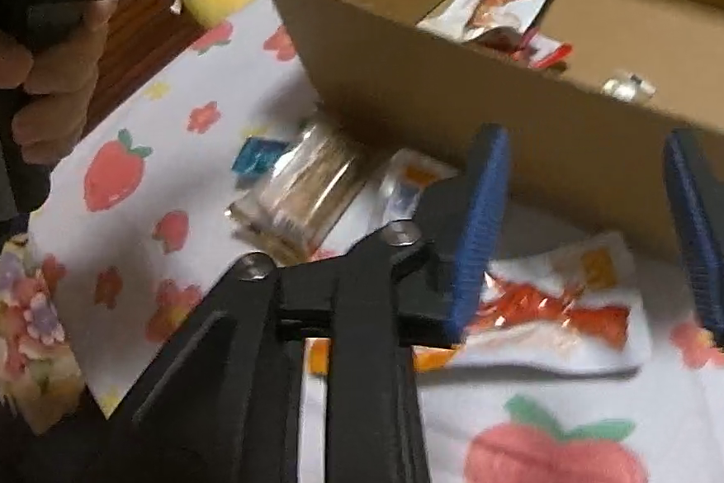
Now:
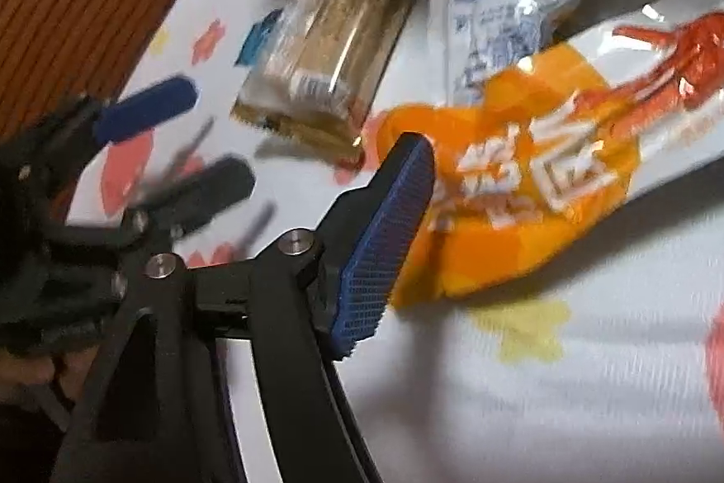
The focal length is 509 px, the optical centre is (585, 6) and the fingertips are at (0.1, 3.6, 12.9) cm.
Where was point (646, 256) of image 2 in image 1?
[454, 395]
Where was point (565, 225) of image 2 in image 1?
[415, 367]
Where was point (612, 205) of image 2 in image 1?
[440, 364]
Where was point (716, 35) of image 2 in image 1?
[525, 298]
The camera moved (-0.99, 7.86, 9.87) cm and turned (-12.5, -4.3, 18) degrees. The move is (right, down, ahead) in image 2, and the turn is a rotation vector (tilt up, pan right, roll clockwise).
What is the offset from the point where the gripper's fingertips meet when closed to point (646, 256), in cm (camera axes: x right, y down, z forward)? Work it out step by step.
Match in image 1: (454, 395)
Lens distortion: too large to triangulate
Depth ~ 11.8 cm
Right of the camera ~ 1.6 cm
Down from the camera ~ 6.4 cm
From the fingertips = (right, down, depth) - fingertips = (1.6, 6.4, 11.8) - (0.1, 3.6, 12.9) = (1.5, 2.8, -1.1) cm
Between the fingers? no
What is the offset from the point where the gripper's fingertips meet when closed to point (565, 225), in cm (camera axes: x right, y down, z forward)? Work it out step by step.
Match in image 1: (415, 367)
Lens distortion: too large to triangulate
Depth ~ 11.6 cm
Right of the camera ~ -0.5 cm
Down from the camera ~ 5.4 cm
From the fingertips = (right, down, depth) - fingertips = (-0.5, 5.4, 11.6) - (0.1, 3.6, 12.9) = (-0.6, 1.8, -1.3) cm
Between the fingers? maybe
